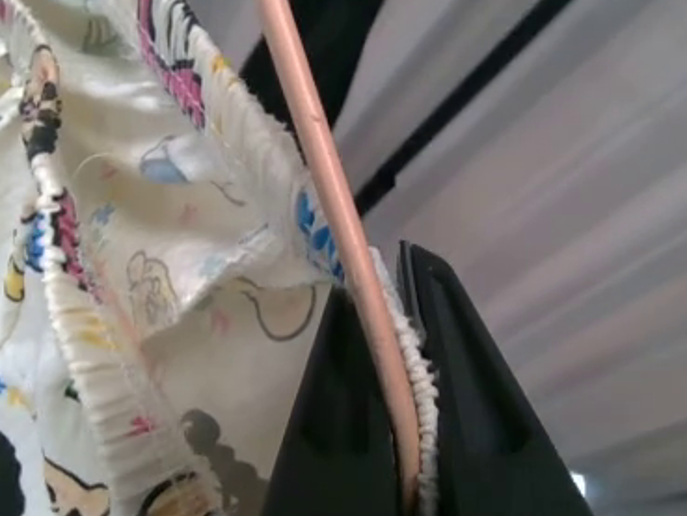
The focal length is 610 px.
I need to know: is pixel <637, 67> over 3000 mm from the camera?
nope
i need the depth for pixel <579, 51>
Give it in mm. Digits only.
1063
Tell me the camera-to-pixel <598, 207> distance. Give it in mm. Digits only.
1196
